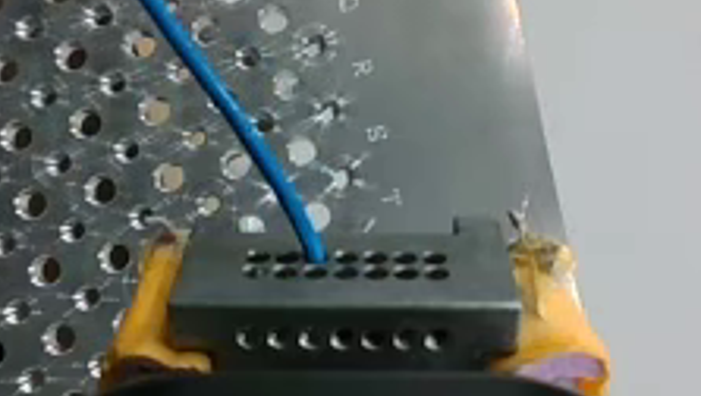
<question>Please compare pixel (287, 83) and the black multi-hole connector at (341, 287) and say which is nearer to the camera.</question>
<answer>The black multi-hole connector at (341, 287), it seems.</answer>
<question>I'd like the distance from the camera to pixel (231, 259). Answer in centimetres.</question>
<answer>I'd estimate 11.9 centimetres.</answer>
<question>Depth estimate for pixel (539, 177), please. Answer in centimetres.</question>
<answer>The depth is 28.9 centimetres.</answer>
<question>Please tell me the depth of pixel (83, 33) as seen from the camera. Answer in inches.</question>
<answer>About 11.1 inches from the camera.</answer>
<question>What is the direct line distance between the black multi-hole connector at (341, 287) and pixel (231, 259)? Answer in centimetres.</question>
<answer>Around 1.5 centimetres.</answer>
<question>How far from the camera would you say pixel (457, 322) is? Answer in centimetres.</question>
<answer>11.1 centimetres or so.</answer>
